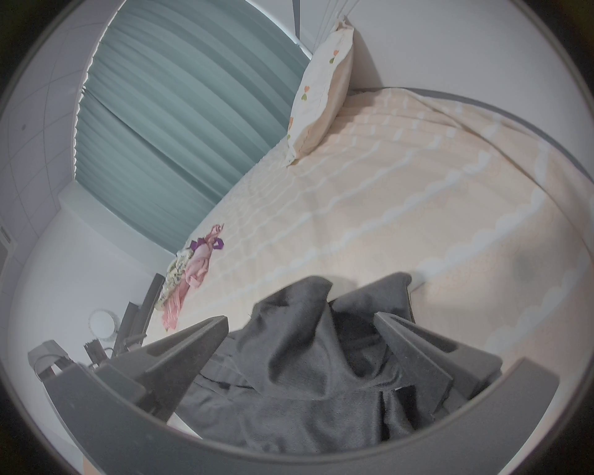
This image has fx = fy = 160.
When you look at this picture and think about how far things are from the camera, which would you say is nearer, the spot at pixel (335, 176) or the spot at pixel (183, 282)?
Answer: the spot at pixel (335, 176)
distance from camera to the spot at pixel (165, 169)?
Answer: about 132 centimeters
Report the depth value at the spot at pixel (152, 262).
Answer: about 206 centimeters
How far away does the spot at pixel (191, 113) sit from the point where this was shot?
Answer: about 102 centimeters
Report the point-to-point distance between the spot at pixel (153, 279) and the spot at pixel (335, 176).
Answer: about 290 centimeters
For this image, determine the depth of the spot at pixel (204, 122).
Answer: about 110 centimeters
